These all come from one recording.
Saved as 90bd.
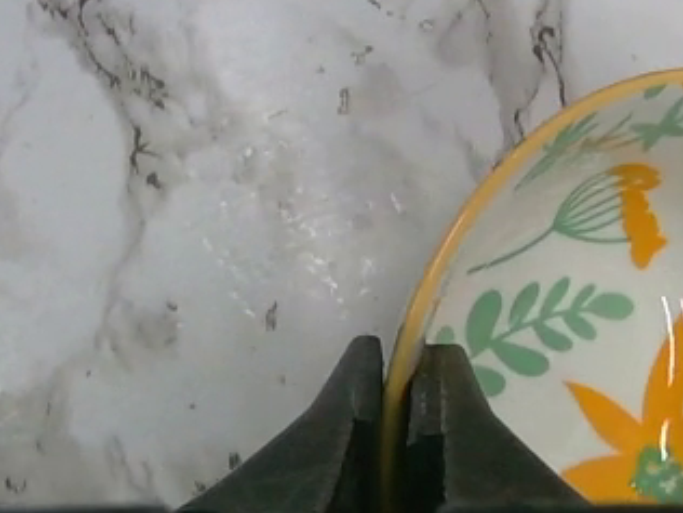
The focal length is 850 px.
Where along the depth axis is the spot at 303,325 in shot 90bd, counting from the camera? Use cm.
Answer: 19.8
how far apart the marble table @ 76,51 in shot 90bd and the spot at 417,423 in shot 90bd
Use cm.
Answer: 13.7
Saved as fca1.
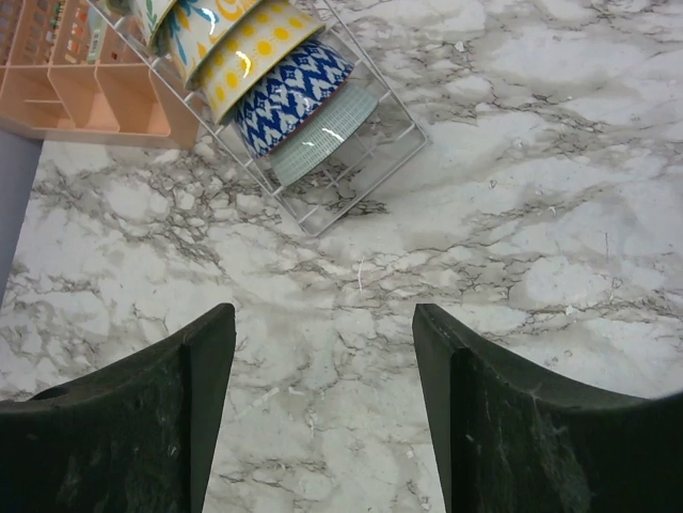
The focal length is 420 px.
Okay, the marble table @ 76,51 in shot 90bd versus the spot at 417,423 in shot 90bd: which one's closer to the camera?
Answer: spot at 417,423 in shot 90bd
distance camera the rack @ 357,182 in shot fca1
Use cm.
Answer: 44.5
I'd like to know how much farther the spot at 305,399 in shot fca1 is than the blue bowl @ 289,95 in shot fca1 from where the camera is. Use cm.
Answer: 12.6
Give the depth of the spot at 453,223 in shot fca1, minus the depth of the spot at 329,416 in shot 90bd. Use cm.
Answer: 30.0
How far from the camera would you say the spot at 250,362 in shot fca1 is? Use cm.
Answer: 45.8
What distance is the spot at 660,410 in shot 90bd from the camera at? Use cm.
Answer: 18.2
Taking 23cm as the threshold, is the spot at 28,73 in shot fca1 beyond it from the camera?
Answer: yes
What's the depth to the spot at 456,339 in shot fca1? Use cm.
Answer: 10.6
